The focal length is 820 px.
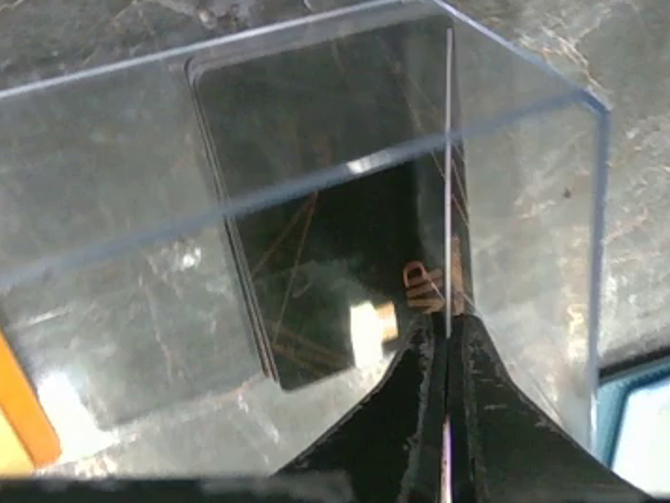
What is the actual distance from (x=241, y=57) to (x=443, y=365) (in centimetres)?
8.3

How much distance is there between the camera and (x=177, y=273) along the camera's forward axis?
191 mm

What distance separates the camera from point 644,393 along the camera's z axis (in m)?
0.260

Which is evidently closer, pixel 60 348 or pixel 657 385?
pixel 60 348

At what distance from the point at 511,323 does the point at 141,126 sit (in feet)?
0.406

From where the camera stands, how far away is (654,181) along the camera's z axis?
22.6 centimetres

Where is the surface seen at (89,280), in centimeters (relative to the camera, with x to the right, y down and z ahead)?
(-5.2, 0.6, 18.6)

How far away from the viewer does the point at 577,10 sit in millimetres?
187

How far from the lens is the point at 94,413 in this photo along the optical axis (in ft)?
0.674

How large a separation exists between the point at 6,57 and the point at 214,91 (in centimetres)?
3.7

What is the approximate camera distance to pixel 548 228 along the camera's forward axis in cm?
22.2

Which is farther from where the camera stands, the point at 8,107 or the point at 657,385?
the point at 657,385

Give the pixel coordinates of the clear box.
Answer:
[121, 154]

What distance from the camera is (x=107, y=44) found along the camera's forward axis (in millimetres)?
160

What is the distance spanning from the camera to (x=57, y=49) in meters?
0.158

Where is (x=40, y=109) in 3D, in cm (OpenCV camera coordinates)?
(-5.4, -2.7, 16.1)

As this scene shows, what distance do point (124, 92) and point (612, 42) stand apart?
11.6cm

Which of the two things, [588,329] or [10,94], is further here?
[588,329]
